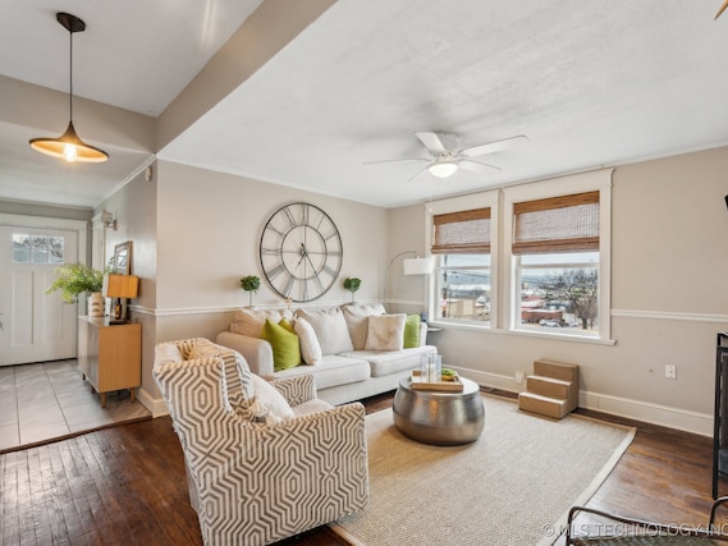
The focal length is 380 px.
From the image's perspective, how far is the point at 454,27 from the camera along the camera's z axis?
1.77 meters

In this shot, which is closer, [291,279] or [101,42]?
[101,42]

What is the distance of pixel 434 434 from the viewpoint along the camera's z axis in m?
2.87

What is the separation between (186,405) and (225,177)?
302 cm

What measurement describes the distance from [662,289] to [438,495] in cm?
282

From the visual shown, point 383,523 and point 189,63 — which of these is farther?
point 189,63

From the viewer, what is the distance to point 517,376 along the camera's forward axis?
429 centimetres

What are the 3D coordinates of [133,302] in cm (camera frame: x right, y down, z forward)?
(-252, 32, 414)

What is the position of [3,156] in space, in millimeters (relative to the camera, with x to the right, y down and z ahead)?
(-3401, -1097, 3565)

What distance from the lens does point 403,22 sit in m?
1.73

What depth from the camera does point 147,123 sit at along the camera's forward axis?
11.3ft

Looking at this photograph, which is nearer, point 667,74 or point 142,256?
point 667,74

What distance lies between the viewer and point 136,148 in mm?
3387

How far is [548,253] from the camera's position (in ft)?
13.8

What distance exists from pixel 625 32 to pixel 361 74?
51.7 inches

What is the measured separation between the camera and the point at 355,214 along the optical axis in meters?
5.41

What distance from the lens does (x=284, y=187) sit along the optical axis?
4584mm

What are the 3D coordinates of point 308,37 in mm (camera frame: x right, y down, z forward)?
(-266, -1141, 1830)

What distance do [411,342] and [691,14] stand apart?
3.63 m

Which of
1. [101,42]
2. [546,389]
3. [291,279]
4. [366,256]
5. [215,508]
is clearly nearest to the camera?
[215,508]

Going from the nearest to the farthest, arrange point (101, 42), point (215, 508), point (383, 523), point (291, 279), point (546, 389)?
point (215, 508), point (383, 523), point (101, 42), point (546, 389), point (291, 279)

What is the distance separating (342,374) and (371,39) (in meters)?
2.81

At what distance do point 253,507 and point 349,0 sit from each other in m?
2.25
